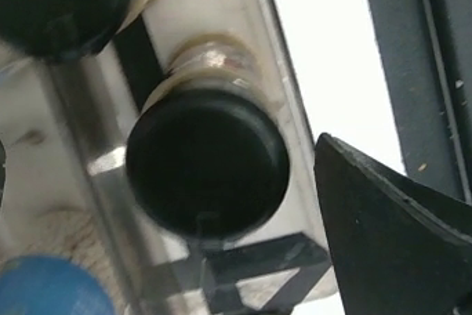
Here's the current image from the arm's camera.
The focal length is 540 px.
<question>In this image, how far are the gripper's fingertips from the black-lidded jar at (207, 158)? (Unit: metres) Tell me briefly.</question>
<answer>Measured at the fingertips, my distance to the black-lidded jar at (207, 158) is 0.023 m.</answer>
